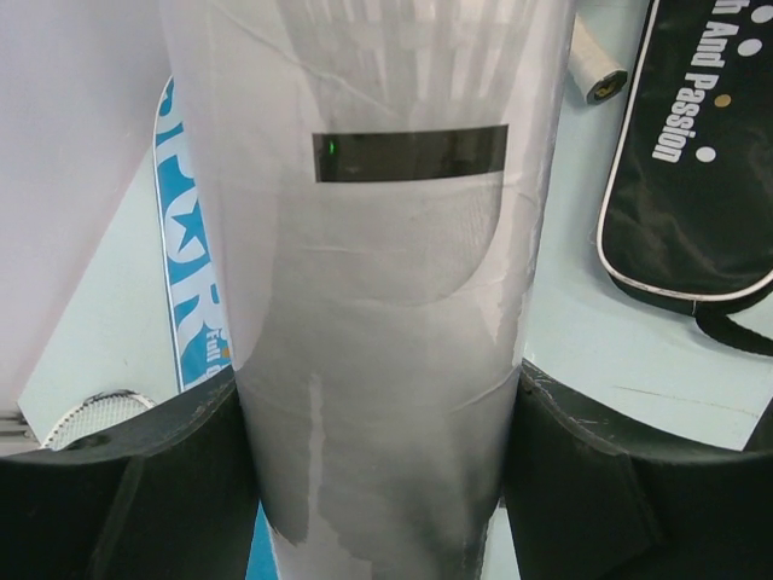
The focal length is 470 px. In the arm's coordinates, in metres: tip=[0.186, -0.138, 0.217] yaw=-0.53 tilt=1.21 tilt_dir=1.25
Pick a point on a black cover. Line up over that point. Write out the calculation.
Black cover: pixel (685, 226)
Spot straight below the gripper: (527, 388)
Error right in the image ≈ 0.103 m
Error up in the image ≈ 0.091 m
Image right, in the arm's axes = (cos(yaw), sin(yaw)) = (cos(-0.53), sin(-0.53)) = (0.863, -0.506)
Image up, in the arm's axes = (-sin(yaw), cos(yaw)) = (0.506, 0.863)
Move = error right · image right + error up · image up = 0.103 · (0.863, -0.506) + 0.091 · (0.506, 0.863) = (0.135, 0.026) m
New position = tip + move = (0.186, -0.138) + (0.135, 0.026) = (0.321, -0.112) m
Length of the move = √(0.135² + 0.026²) = 0.137 m
Lined up already (within 0.02 m)? 0.137 ≥ 0.02, so no
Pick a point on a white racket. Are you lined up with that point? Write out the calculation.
White racket: pixel (599, 77)
Spot straight below the gripper: (527, 388)
Error right in the image ≈ 0.070 m
Error up in the image ≈ 0.209 m
Image right, in the arm's axes = (cos(yaw), sin(yaw)) = (cos(-0.53), sin(-0.53)) = (0.863, -0.506)
Image up, in the arm's axes = (-sin(yaw), cos(yaw)) = (0.506, 0.863)
Move = error right · image right + error up · image up = 0.070 · (0.863, -0.506) + 0.209 · (0.506, 0.863) = (0.166, 0.145) m
New position = tip + move = (0.186, -0.138) + (0.166, 0.145) = (0.352, 0.007) m
Length of the move = √(0.166² + 0.145²) = 0.220 m
Lined up (within 0.02 m)? 0.220 ≥ 0.02, so no
